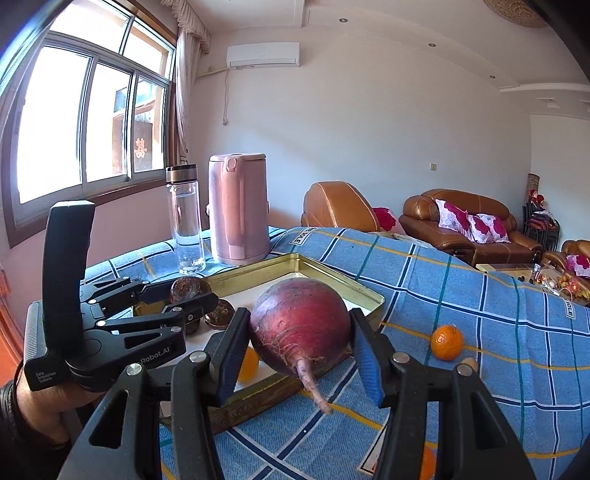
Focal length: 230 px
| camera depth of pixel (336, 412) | 17.2 cm |
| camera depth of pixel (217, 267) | 45.0 cm |
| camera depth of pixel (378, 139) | 223.6 cm |
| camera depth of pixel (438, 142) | 220.8 cm |
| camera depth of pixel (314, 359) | 8.8 cm |
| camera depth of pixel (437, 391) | 5.9 cm |
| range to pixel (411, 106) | 204.5 cm |
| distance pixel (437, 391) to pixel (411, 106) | 301.0 cm |
